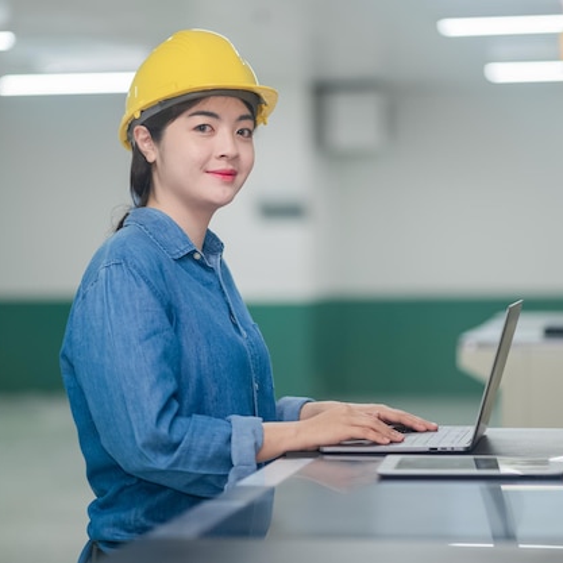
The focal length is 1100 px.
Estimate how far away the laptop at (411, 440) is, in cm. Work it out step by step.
Edges: (322, 452), (523, 300)
Physical size ≈ 44.8 cm
Size in pixels = sqrt((523 - 322)^2 + (452 - 300)^2) = 252 px
Distance = focal length * physical size / size in pixels = 1100 * 44.8 / 252 = 195.6 cm
